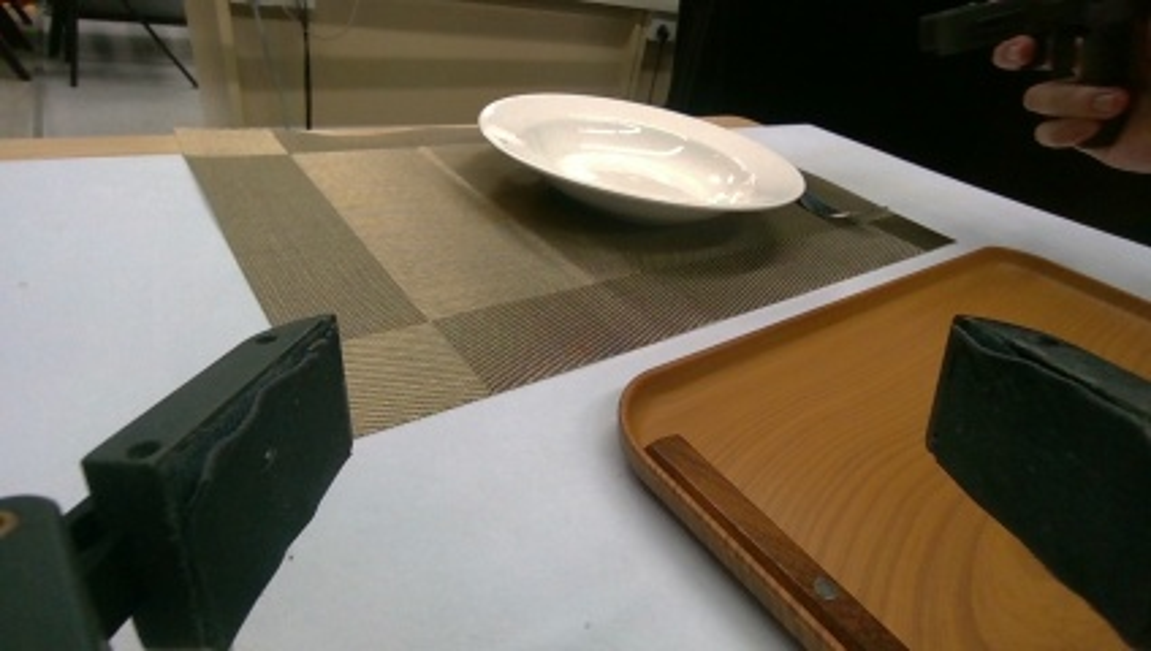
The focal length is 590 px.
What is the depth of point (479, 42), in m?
1.561
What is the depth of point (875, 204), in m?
0.481
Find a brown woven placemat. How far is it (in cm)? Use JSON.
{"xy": [489, 286], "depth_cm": 27.5}
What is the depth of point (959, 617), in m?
0.162
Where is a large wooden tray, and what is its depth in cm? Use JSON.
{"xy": [772, 427], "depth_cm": 21.8}
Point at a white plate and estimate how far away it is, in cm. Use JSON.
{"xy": [644, 161], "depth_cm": 44.4}
